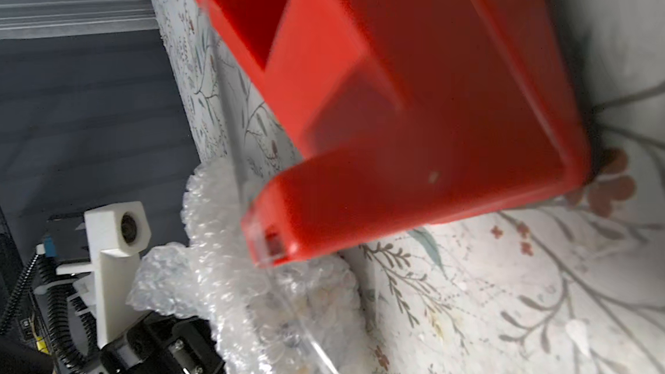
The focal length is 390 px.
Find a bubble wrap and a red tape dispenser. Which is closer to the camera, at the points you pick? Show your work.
Bubble wrap: at (284, 317), depth ≈ 17.5 cm
Red tape dispenser: at (385, 30), depth ≈ 6.4 cm
Compare the depths: 6.4 < 17.5
Answer: red tape dispenser
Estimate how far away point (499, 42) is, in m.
0.069
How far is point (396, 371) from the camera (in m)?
0.206
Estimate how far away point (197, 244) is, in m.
0.195
